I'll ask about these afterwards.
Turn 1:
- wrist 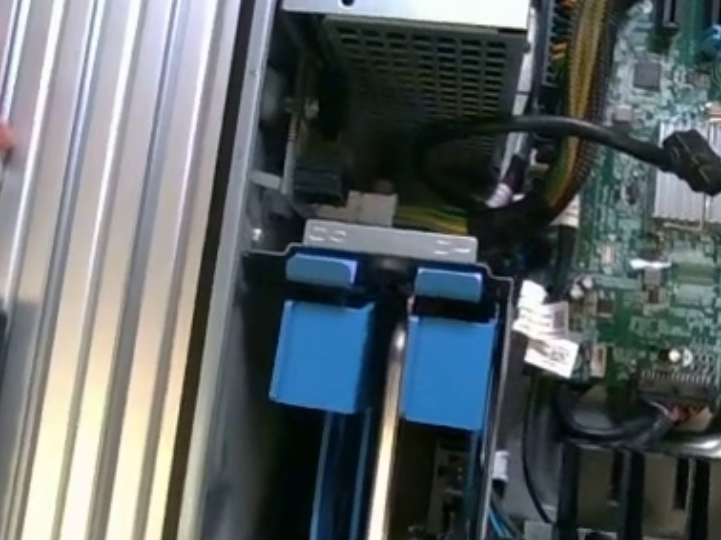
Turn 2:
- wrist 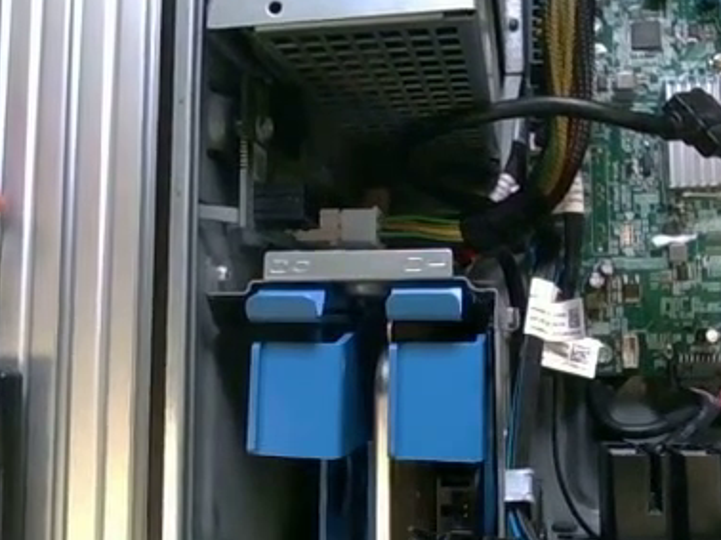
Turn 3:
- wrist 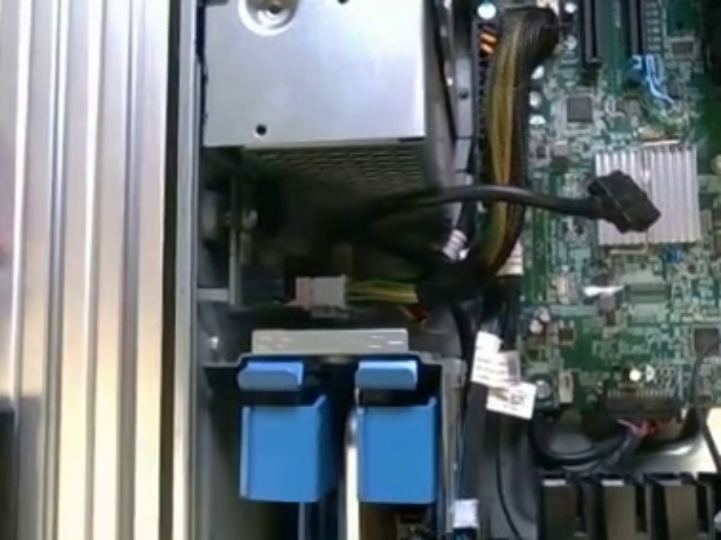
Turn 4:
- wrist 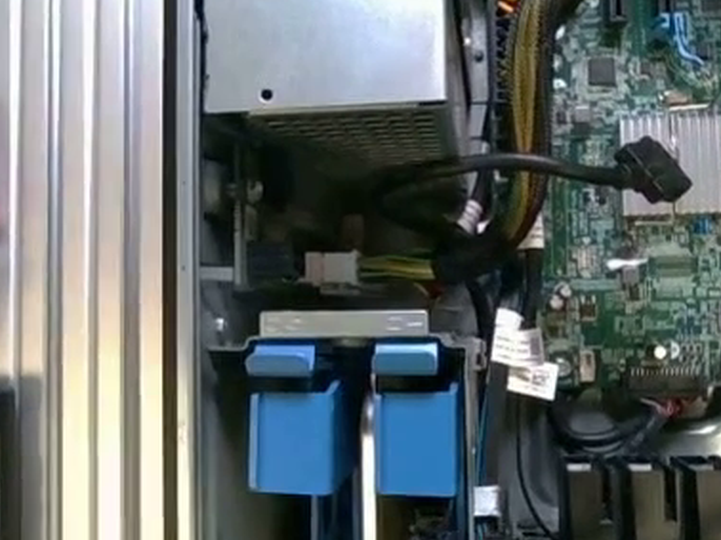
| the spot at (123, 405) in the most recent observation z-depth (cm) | 37.6 |
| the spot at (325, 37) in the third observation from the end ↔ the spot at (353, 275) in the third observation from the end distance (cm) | 5.7 |
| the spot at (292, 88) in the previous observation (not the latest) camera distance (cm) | 21.1 |
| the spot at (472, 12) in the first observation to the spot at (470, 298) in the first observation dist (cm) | 7.1 |
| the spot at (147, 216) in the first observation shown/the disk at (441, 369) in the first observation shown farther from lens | spot at (147, 216) in the first observation shown |
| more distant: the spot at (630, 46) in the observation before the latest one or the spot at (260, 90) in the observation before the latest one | spot at (630, 46) in the observation before the latest one |
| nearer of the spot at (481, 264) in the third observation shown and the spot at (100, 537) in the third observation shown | spot at (481, 264) in the third observation shown |
